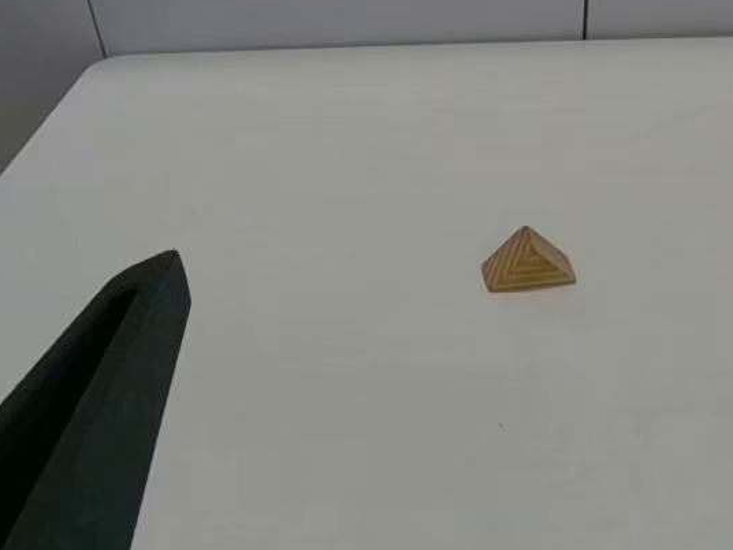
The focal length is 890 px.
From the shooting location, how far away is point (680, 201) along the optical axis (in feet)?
1.681

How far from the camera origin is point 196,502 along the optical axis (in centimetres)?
36.8

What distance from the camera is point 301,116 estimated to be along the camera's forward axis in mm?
638

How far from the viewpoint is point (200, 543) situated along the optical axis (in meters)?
0.351

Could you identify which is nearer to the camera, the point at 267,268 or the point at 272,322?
the point at 272,322

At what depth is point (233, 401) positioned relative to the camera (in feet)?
1.358

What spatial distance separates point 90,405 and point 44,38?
29.16 inches

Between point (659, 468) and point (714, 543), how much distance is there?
4.1cm

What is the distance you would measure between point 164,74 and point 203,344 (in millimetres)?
338

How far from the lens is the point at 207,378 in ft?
1.404

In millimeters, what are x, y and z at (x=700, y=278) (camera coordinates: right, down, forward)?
(178, 2, 453)

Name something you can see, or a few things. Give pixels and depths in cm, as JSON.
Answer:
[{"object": "triangular building block", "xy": [527, 259], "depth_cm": 45.8}]

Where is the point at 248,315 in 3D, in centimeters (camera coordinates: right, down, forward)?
(-5.9, 2.1, 46.4)

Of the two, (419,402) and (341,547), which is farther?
(419,402)

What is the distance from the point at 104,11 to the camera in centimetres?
74.4

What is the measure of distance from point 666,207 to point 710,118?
4.77 inches

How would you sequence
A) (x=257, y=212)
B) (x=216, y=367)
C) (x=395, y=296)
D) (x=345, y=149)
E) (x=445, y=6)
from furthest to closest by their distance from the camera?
(x=445, y=6), (x=345, y=149), (x=257, y=212), (x=395, y=296), (x=216, y=367)

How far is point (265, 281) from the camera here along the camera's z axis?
487mm
